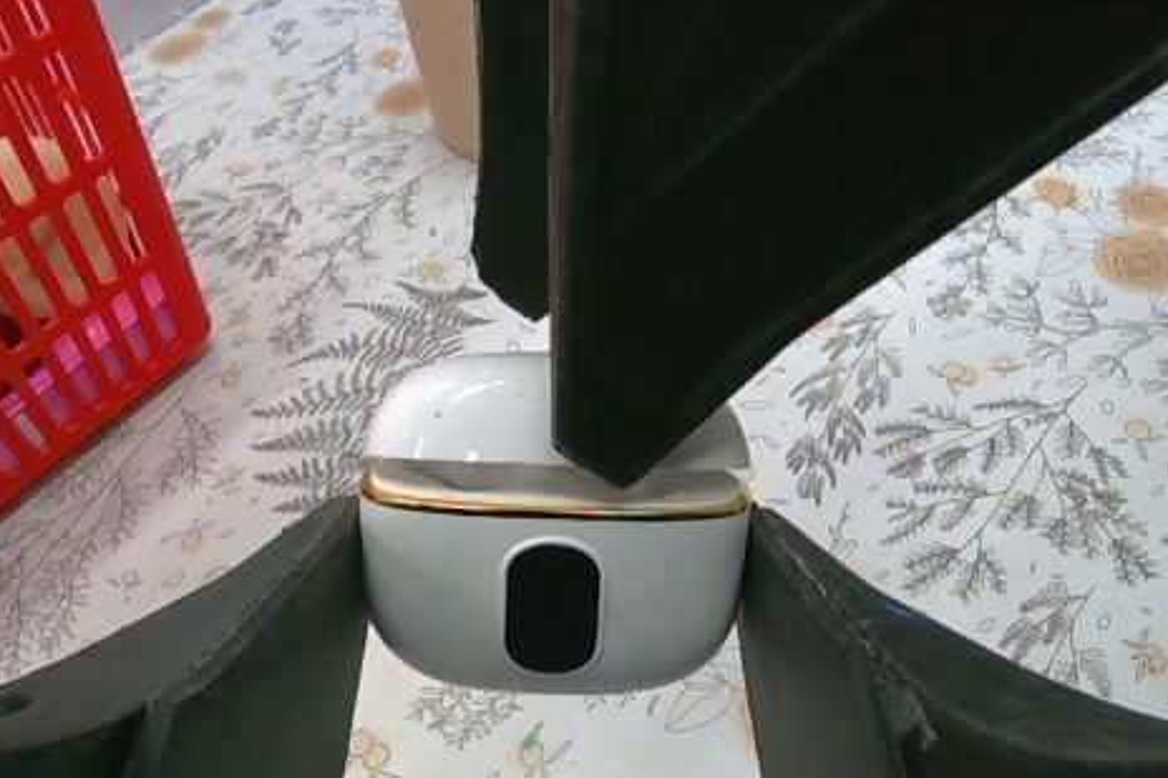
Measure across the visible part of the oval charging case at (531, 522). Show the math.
True span ~ 5.1 cm
Endpoints: (361, 522), (748, 522)
Span in pixels = 748 - 361 = 387 px
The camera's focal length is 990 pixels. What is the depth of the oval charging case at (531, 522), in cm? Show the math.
Distance from the camera = focal length * true span / span in pixels = 990 * 5.1 / 387 = 13.0 cm
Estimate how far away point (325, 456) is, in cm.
41.4
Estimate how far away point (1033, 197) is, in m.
0.459
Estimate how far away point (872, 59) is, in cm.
9.8
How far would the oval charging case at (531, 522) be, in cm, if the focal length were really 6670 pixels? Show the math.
Distance from the camera = focal length * true span / span in pixels = 6670 * 5.1 / 387 = 87.9 cm
